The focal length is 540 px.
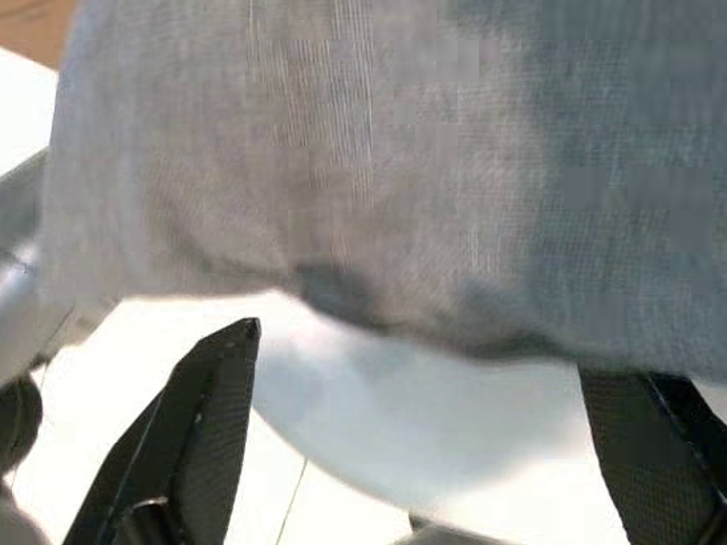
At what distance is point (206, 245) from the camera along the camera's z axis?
0.121m

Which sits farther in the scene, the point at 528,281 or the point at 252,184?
the point at 252,184

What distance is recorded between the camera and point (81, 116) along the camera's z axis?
0.125 meters

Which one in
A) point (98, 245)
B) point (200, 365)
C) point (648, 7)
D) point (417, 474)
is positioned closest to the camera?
point (648, 7)

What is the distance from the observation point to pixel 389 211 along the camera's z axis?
0.098m

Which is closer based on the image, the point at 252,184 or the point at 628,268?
the point at 628,268

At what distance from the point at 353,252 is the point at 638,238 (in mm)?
54

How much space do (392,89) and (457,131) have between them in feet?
0.043

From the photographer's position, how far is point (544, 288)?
0.266ft

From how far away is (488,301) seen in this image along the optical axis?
0.295ft

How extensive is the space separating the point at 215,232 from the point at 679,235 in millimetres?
90

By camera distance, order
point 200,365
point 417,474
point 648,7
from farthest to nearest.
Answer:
point 417,474 → point 200,365 → point 648,7

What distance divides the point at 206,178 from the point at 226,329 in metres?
0.033

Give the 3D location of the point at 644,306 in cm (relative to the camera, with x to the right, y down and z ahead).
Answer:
(4.0, 0.5, 7.6)

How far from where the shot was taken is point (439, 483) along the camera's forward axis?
222 mm

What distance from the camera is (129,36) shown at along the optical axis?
10.2cm

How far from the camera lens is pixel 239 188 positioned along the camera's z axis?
11.2cm

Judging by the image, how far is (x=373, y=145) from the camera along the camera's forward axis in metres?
0.093

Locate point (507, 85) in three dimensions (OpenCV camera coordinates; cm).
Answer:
(2.1, -2.7, 7.7)

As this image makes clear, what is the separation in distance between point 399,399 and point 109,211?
0.158m

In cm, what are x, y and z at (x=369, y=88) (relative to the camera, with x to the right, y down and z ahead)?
(0.1, -3.1, 8.9)

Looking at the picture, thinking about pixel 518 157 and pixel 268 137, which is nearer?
pixel 518 157

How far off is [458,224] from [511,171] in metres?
0.013
